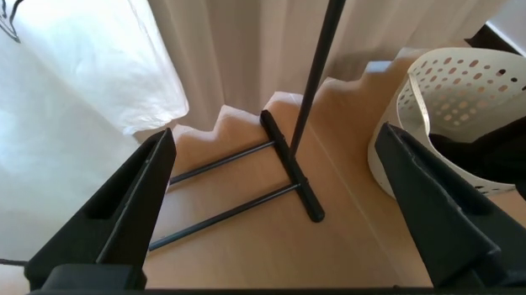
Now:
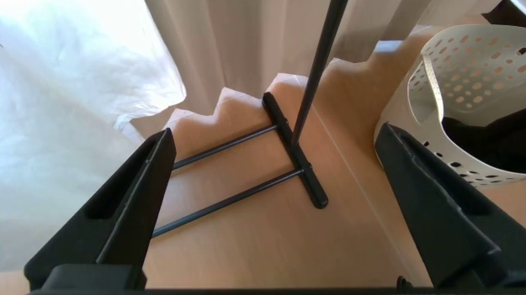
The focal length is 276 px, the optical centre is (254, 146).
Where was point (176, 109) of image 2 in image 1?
[177, 125]
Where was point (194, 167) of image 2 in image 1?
[193, 181]
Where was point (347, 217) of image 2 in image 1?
[343, 230]
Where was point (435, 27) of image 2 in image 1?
[421, 49]
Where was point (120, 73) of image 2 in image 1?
[129, 87]
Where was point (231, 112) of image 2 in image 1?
[229, 128]
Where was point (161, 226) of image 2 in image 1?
[158, 239]
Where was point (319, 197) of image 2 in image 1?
[315, 211]
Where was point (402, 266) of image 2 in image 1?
[397, 277]
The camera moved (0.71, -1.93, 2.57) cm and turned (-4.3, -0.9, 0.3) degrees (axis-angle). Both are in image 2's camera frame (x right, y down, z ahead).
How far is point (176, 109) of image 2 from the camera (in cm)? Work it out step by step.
In image 1: (177, 125)
Lens distortion: small
With the camera's turn undone = (177, 125) rotated by (4.3, 0.9, -0.3) degrees = (181, 105)
Disparity in x = 181 - 176 = 5 px, too small to triangulate
Depth by eye ≈ 91.7 cm
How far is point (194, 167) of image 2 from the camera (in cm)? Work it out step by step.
In image 1: (193, 181)
Lens distortion: small
With the camera's turn undone = (193, 181) rotated by (4.3, 0.9, -0.3) degrees = (198, 160)
Disparity in y = 160 - 167 = -7 px, too small to triangulate
Depth by eye ≈ 85.4 cm
